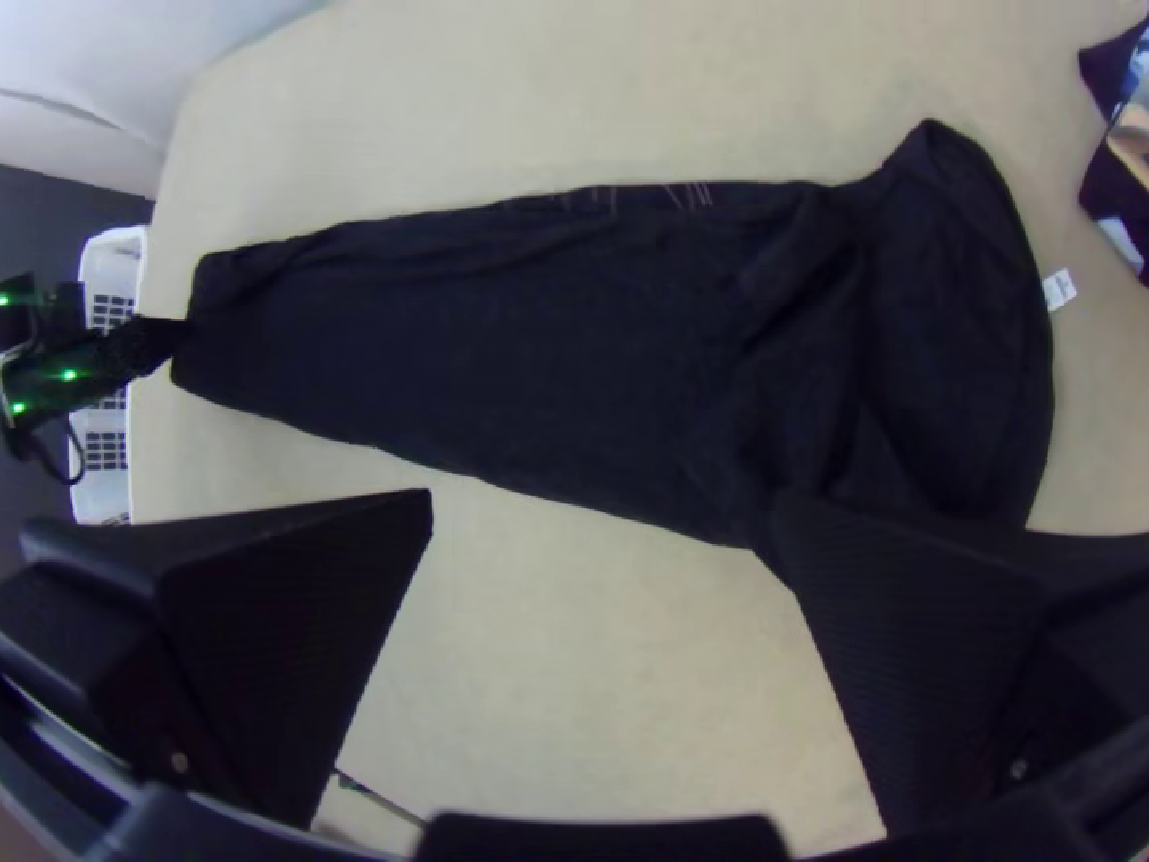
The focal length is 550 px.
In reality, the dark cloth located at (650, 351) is 18.4 centimeters wide.
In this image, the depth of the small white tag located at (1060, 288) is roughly 21.9 centimeters.
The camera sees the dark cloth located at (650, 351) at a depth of 28.7 centimeters.
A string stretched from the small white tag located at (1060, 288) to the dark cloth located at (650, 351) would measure 23.6 centimeters.
